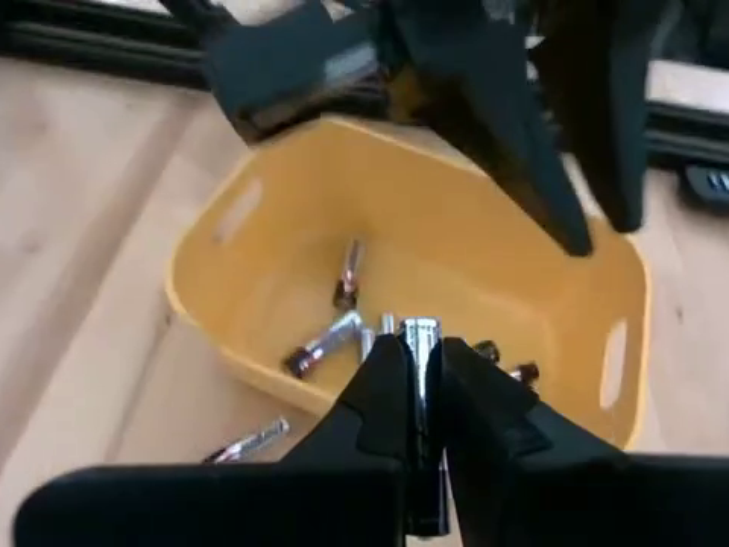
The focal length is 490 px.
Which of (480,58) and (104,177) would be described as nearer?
(480,58)

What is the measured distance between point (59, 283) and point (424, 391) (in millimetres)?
260

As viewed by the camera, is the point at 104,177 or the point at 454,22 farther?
the point at 104,177

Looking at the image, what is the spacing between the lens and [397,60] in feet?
0.424

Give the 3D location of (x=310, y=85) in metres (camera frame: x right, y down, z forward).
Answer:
(-0.014, -0.047, 0.125)

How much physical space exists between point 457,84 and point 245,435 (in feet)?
0.614

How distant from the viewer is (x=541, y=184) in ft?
0.461

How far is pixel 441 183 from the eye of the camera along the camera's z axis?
0.283 meters

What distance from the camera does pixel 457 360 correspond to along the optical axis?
0.090 metres

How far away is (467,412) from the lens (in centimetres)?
7.4

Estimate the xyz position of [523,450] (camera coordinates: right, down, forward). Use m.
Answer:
(0.020, 0.022, 0.061)

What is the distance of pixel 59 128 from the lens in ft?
1.149

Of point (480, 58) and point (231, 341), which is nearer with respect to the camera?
point (480, 58)

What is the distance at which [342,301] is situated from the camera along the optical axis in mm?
282

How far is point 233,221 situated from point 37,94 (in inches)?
8.92

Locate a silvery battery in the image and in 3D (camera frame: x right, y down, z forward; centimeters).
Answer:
(419, 330), at (1.1, 1.2, 10.1)

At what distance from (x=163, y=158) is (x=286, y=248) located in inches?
4.70

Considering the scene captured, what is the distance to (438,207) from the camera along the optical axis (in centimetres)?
29.4
